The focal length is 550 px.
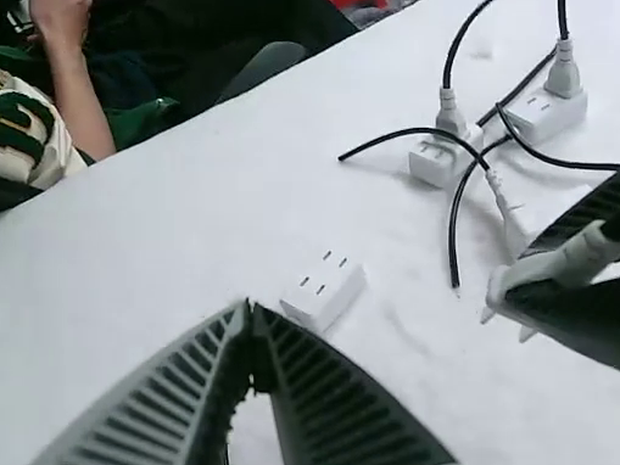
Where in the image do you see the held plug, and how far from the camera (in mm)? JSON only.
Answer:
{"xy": [517, 281], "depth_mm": 142}

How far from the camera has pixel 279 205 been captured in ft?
1.117

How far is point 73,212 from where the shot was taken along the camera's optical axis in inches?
14.72

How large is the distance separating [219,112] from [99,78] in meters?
0.271

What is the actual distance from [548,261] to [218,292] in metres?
0.207

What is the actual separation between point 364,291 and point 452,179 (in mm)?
88

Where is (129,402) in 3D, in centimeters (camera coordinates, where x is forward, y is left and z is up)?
(9.8, 3.2, -3.0)

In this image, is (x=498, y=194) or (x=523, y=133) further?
(x=523, y=133)

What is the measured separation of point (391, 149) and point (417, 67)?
79 mm

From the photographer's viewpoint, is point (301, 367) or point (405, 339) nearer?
point (301, 367)

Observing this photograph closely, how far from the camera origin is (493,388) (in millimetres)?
255

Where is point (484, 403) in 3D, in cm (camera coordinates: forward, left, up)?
(25.2, -7.5, -7.4)

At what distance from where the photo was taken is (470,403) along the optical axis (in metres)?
0.253

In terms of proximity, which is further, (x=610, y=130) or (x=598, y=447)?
(x=610, y=130)

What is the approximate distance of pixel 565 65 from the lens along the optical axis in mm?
331

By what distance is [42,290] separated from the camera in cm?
33.8

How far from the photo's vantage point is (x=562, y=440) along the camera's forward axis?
0.239 meters

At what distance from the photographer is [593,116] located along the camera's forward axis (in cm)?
33.5
